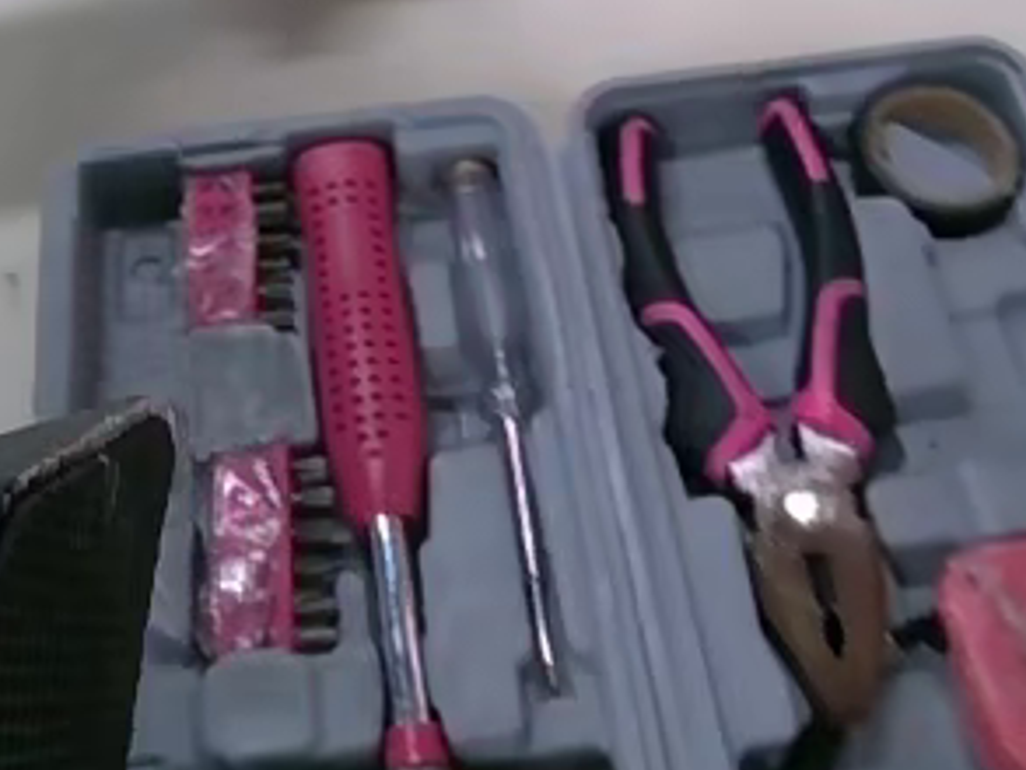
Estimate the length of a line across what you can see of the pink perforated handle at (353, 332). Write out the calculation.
Real size ≈ 2.2 cm
Endpoints: (313, 337), (411, 326)
Apparent size = √((411 − 313)² + (337 − 326)²) = 99 px
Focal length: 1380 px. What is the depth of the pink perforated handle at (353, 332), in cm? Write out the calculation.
Depth = focal length × real size / apparent size = 1380 × 2.2 / 99 = 30.7 cm
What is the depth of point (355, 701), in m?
0.27
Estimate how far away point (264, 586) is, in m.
0.28
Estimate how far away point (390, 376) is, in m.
0.31
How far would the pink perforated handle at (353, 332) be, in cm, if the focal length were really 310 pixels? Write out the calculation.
Depth = focal length × real size / apparent size = 310 × 2.2 / 99 = 6.9 cm
